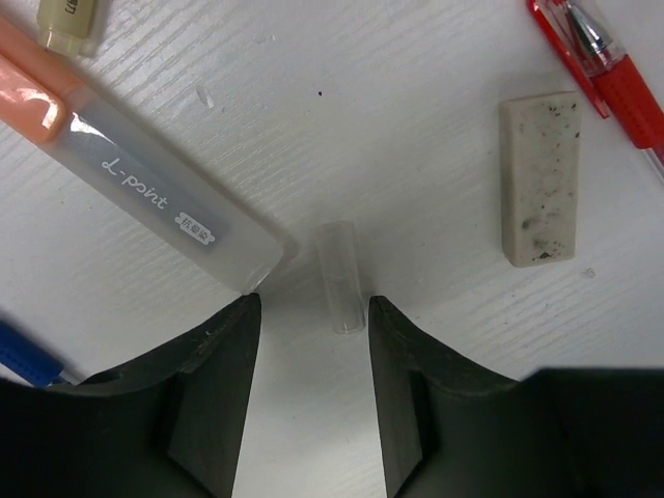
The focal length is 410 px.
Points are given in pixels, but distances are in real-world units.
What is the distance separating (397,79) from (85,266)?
0.12 metres

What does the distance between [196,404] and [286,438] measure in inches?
4.26

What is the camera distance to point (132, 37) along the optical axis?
0.12m

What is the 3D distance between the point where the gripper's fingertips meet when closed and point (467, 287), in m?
0.06

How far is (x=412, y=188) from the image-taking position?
135 mm

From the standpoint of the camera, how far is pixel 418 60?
0.12m

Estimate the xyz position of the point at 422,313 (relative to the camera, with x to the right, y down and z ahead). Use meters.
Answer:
(0.036, 0.022, 0.154)

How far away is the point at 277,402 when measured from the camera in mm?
167

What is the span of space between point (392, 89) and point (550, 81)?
0.160ft

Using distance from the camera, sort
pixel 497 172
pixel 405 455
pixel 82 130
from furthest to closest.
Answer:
pixel 497 172
pixel 82 130
pixel 405 455

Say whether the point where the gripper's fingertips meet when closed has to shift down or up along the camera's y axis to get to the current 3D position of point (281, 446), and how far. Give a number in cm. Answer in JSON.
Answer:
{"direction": "down", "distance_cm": 6.7}

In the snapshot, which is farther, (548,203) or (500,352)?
(500,352)

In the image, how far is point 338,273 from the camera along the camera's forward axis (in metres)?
0.15

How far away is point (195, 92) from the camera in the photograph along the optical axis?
12.2 cm

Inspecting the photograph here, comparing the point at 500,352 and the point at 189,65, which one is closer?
the point at 189,65

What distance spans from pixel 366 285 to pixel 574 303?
8.1 centimetres

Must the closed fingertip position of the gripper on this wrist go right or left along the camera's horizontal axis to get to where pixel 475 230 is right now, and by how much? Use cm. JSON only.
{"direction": "right", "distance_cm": 5.7}

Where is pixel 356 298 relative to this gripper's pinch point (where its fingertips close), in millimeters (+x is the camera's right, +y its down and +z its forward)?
(16, -1, 1)

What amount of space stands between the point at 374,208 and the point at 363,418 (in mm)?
92

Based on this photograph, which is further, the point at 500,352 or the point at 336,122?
the point at 500,352

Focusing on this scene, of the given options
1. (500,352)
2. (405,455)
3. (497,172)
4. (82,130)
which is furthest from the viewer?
(500,352)

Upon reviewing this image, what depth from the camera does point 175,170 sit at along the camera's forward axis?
12.1 cm

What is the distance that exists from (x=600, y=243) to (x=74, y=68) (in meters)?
0.18

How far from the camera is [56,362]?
155 mm

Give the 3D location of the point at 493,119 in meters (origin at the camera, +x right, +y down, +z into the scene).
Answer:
(0.052, -0.043, 0.128)

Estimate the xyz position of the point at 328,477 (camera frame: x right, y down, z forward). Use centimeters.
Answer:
(0.0, 10.2, 18.5)

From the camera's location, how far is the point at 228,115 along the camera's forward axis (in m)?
0.12
